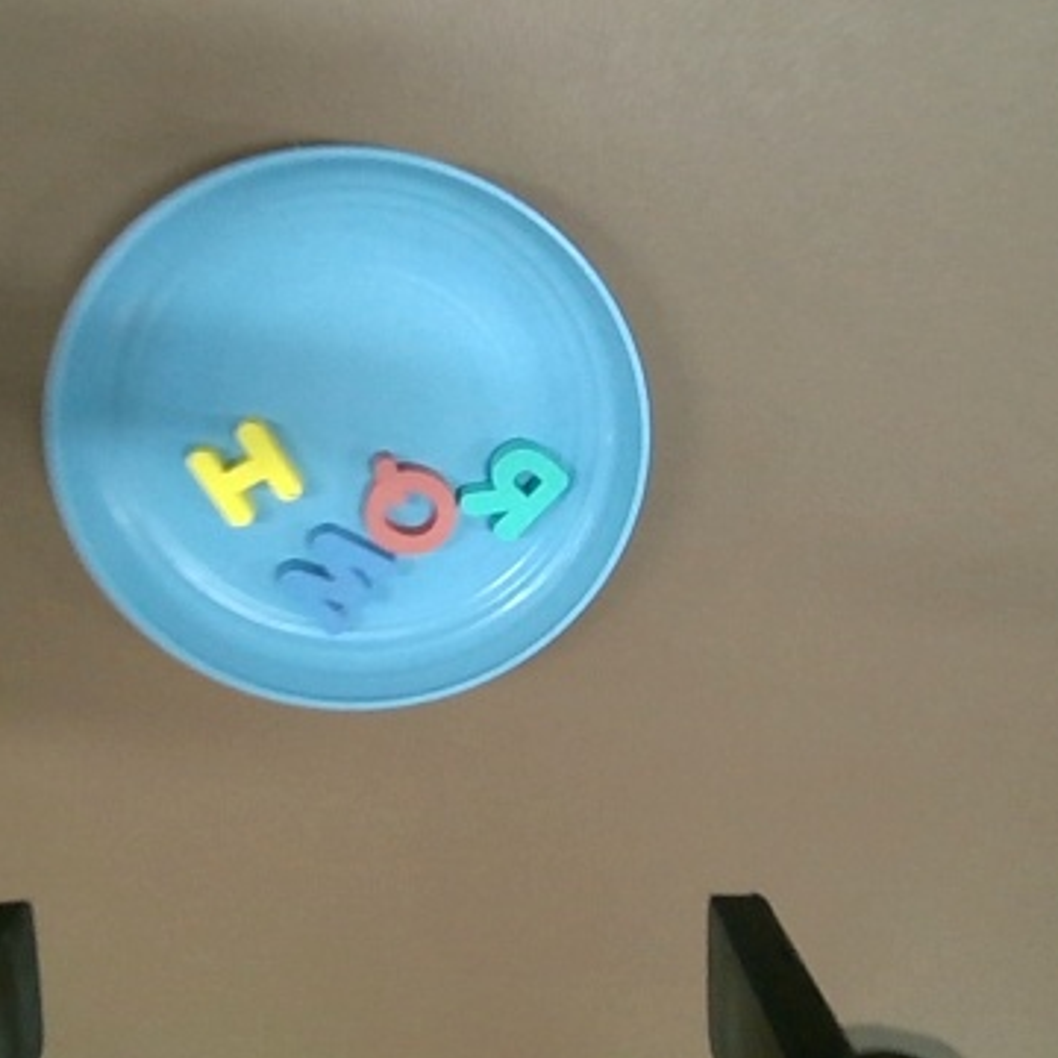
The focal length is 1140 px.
Prompt: Grasp planning: width of the blue plate?
Response: 0.194m

